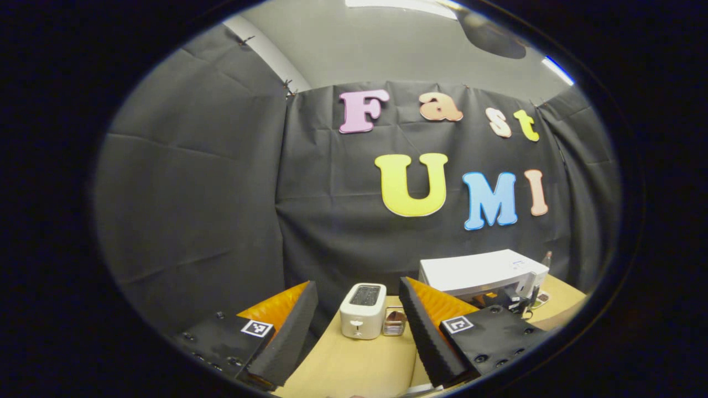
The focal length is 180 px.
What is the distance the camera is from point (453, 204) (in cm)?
73.8

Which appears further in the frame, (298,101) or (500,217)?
(298,101)

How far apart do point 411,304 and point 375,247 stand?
68.1 cm

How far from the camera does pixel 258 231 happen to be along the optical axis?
0.673m

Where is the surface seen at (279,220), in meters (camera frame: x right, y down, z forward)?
(-0.372, 0.103, 0.828)

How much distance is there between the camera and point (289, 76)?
155.4cm

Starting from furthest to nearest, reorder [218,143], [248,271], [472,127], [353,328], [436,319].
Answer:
[472,127] → [248,271] → [218,143] → [353,328] → [436,319]

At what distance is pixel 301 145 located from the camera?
858 mm

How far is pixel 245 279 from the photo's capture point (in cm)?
54.4

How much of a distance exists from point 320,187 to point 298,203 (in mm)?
138

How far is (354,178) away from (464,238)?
627 millimetres

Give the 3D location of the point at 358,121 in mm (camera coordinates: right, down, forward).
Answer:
(23, -497, 873)

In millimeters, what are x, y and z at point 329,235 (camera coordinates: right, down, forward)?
(-110, 172, 794)

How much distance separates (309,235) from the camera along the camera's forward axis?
2.629 feet

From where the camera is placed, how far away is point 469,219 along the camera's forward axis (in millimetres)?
711

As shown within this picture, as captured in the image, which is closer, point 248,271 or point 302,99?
point 248,271

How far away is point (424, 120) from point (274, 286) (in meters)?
1.236

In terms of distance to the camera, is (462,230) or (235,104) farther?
(462,230)

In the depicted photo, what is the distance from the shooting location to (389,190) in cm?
77.9

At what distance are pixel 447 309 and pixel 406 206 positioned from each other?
70.0 cm

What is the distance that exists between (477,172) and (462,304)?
88.6cm

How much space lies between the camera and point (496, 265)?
0.433 meters

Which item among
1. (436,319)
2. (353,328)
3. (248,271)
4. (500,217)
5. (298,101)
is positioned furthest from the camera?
(298,101)
